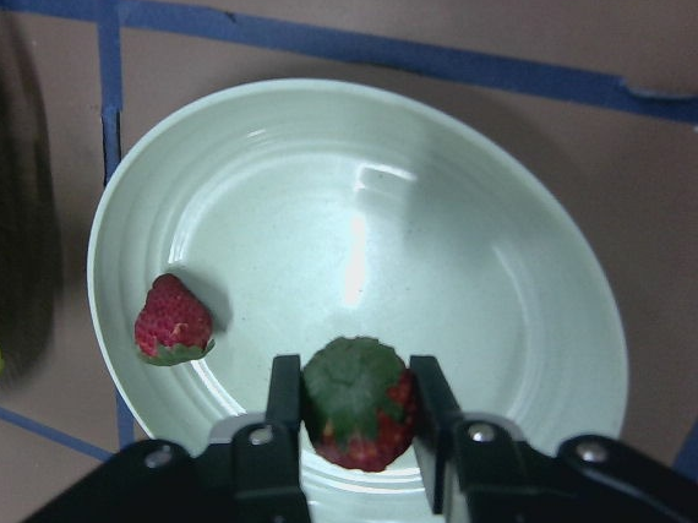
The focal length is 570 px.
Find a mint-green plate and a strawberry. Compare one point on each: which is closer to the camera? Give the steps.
Mint-green plate: pixel (490, 263), depth ≈ 18.8 cm
Strawberry: pixel (358, 401), depth ≈ 12.8 cm
Depths: 12.8 < 18.8
Closer to the camera: strawberry
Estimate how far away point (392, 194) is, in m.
0.190
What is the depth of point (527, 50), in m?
0.168
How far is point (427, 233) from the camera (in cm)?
19.2
